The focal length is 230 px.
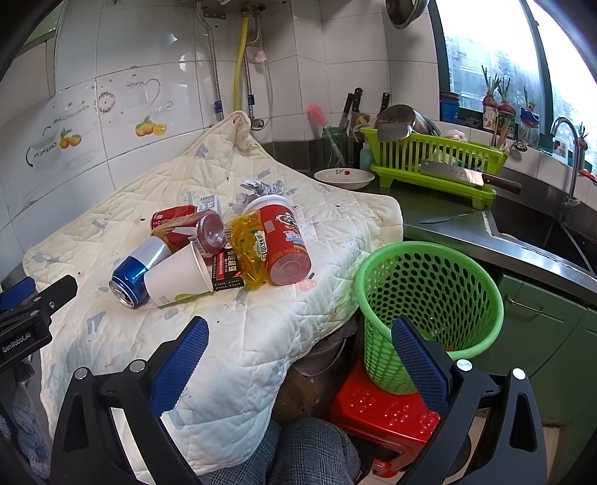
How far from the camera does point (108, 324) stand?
0.248m

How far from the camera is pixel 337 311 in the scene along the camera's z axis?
36.4 cm

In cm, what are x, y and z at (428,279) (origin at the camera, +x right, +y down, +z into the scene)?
(28.6, 5.5, 44.3)

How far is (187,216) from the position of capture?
13.59 inches

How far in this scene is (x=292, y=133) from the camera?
0.818 metres

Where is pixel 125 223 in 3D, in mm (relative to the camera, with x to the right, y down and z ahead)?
(-436, -78, 460)

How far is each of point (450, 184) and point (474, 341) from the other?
40.9 cm

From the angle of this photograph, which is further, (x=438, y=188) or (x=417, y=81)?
(x=417, y=81)

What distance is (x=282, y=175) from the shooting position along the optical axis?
0.633 m

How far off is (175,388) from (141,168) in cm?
63.6

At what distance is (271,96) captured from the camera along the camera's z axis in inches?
29.77

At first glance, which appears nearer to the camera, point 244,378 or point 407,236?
point 244,378

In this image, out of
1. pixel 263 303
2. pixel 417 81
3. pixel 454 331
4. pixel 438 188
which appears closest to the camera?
pixel 263 303

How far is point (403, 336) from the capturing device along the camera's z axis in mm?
93

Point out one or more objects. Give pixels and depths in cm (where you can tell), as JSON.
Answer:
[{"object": "sink", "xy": [540, 231]}, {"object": "red stool", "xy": [384, 418], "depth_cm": 35.9}, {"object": "cleaver", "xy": [466, 175], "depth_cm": 45.4}, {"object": "yellow wrapper", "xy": [250, 253], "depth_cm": 28.2}, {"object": "red tub", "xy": [285, 237], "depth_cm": 29.3}, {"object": "green dish rack", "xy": [407, 175], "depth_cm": 56.5}]

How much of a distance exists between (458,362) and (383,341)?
26.7 centimetres

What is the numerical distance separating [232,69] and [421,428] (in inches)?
45.12

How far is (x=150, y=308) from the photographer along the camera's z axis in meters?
0.280
